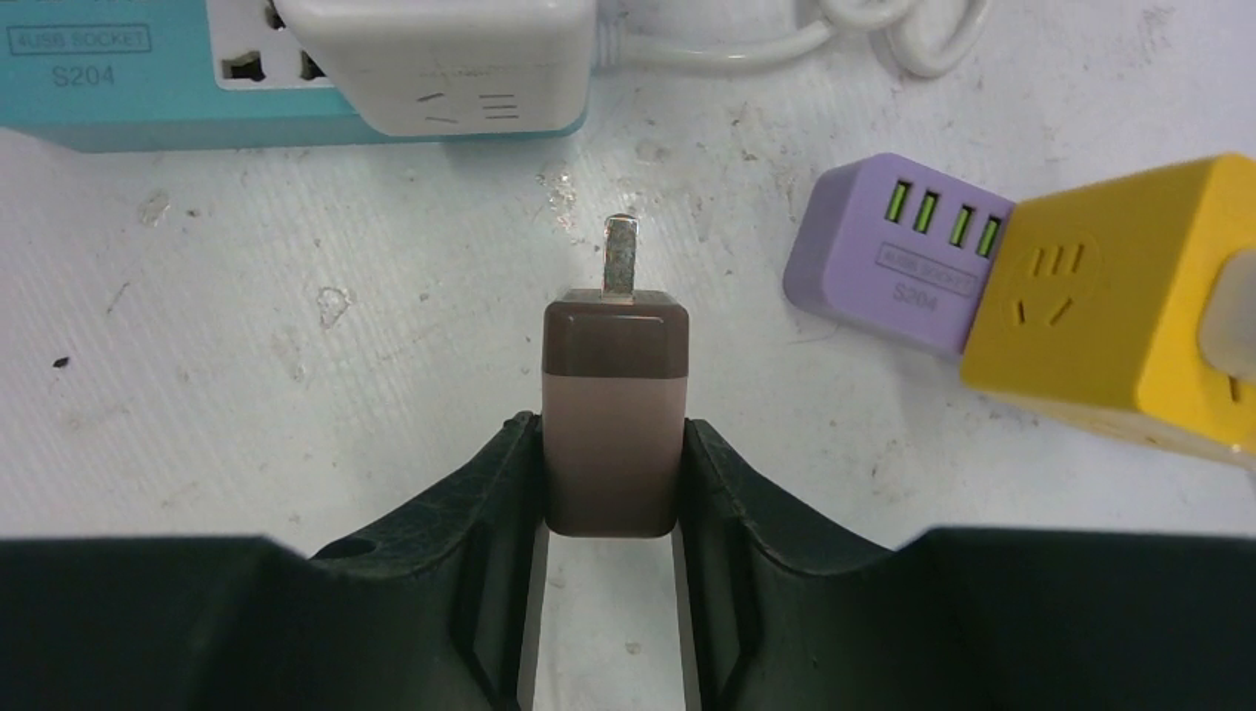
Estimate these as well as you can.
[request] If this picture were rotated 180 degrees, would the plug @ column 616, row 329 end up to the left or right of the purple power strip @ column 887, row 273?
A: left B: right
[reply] B
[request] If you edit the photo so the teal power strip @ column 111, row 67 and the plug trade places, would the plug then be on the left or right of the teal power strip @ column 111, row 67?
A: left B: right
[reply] A
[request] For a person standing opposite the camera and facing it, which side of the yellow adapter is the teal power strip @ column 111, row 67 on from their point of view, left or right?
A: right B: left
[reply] A
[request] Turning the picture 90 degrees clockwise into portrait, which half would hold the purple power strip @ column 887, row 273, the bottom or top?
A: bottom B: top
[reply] A
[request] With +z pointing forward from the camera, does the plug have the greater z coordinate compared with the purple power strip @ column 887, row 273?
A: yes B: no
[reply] B
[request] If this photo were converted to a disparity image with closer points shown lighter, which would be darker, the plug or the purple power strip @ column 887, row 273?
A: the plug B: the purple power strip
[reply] B
